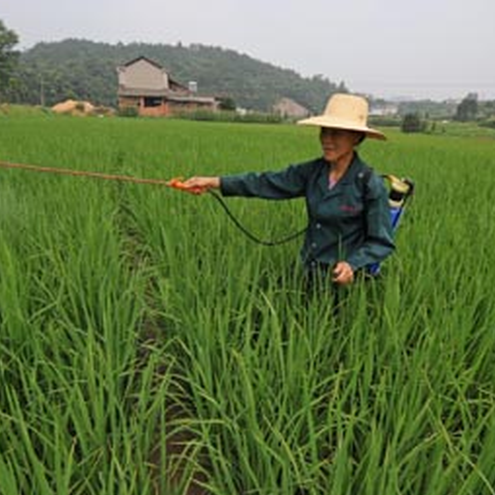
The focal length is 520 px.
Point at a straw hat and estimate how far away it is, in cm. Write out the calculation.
Location: (345, 115)
Edge pixels: (299, 121), (384, 135)
Size in pixels = sqrt((384 - 299)^2 + (135 - 121)^2) = 86 px
Physical size: about 36.6 cm
Distance from the camera = focal length * physical size / size in pixels = 520 * 36.6 / 86 = 221.3 cm
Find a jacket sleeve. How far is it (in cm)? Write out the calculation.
Location: (267, 184)
Edge pixels: (221, 188), (308, 176)
Size in pixels = sqrt((308 - 221)^2 + (188 - 176)^2) = 88 px
Physical size: about 39.5 cm
Distance from the camera = focal length * physical size / size in pixels = 520 * 39.5 / 88 = 233.4 cm
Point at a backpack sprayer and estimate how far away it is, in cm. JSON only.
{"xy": [390, 182], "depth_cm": 233.2}
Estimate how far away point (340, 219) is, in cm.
226.3
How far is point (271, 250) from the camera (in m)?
2.461
